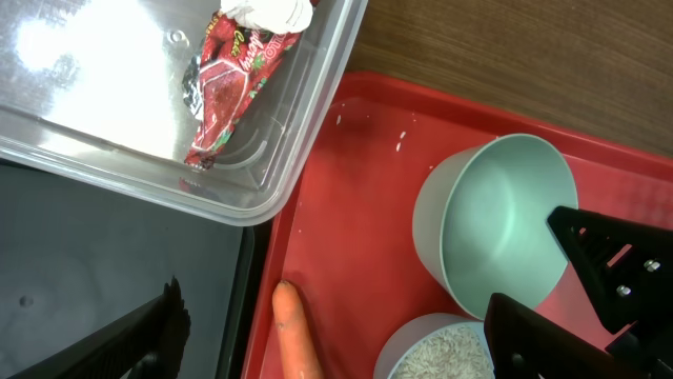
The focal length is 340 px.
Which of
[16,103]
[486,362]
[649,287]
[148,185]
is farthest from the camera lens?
[486,362]

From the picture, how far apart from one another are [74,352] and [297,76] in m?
0.208

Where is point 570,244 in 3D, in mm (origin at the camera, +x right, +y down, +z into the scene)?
(154, 35, 223)

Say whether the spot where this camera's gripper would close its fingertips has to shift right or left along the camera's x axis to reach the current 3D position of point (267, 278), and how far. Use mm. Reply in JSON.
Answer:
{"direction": "left", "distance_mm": 45}

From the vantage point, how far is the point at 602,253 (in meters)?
0.212

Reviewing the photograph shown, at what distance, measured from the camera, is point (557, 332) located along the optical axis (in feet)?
0.227

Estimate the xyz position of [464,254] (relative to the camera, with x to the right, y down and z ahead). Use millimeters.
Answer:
(98, 49, 263)

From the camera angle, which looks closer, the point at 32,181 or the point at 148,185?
the point at 148,185

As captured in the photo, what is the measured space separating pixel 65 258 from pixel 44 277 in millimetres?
17

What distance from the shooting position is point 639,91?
296mm

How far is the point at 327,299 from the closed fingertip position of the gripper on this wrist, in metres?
0.160

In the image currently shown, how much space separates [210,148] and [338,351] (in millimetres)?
169

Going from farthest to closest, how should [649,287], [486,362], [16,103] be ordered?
1. [486,362]
2. [16,103]
3. [649,287]

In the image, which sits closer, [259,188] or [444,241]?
[259,188]

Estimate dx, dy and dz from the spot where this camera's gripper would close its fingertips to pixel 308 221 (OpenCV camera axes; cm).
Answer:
(-1.9, -1.2, 15.0)

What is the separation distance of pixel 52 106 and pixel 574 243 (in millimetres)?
346

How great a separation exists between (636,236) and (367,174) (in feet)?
0.540

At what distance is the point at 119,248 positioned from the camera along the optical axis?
0.730 ft

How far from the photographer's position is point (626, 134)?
0.969 feet

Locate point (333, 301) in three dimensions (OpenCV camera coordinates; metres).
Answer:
(-0.002, 0.081, 0.250)

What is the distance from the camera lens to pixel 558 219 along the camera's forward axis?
231 mm

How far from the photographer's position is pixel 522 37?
0.275 metres

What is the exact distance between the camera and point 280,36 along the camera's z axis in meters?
0.223

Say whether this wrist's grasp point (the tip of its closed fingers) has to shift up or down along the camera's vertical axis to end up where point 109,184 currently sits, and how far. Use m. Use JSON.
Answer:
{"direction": "up", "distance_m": 0.036}

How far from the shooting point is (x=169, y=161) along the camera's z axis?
0.224 m

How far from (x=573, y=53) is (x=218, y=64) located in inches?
11.24

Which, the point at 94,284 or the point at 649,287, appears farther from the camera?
the point at 94,284
